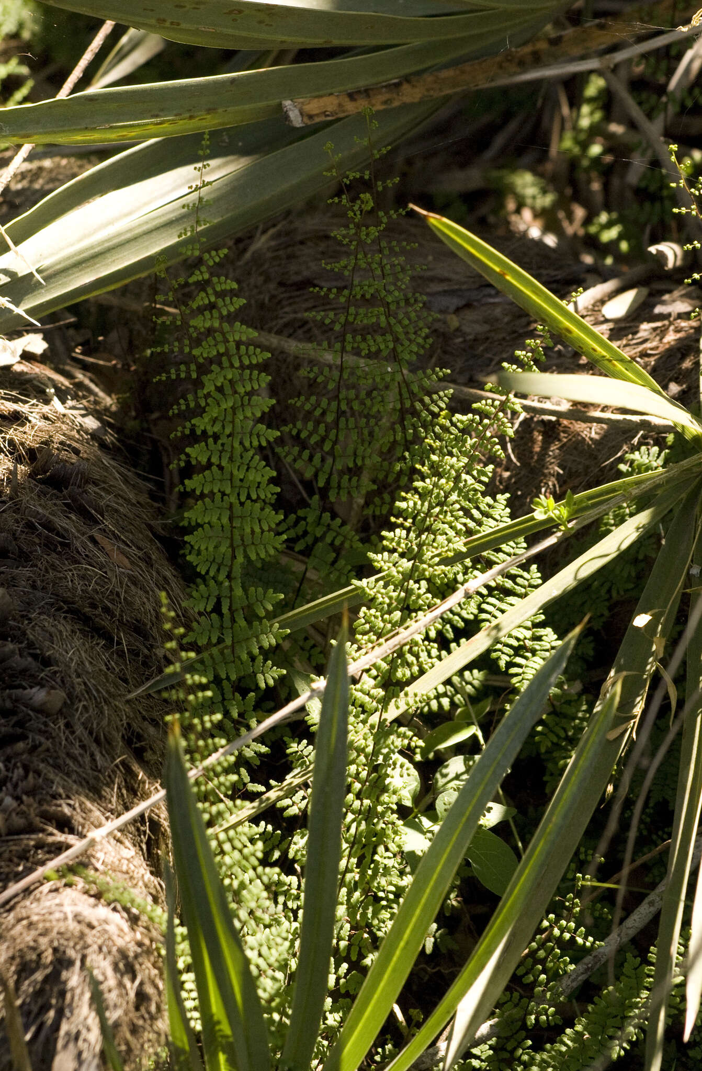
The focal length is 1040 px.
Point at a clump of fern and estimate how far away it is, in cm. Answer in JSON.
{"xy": [361, 383], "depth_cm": 89.2}
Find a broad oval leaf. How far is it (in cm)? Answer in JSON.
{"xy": [491, 860], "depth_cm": 77.5}
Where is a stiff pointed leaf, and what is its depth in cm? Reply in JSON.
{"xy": [539, 301], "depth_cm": 75.7}
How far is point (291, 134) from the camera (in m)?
0.969
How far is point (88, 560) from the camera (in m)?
0.817
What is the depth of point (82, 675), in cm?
74.0
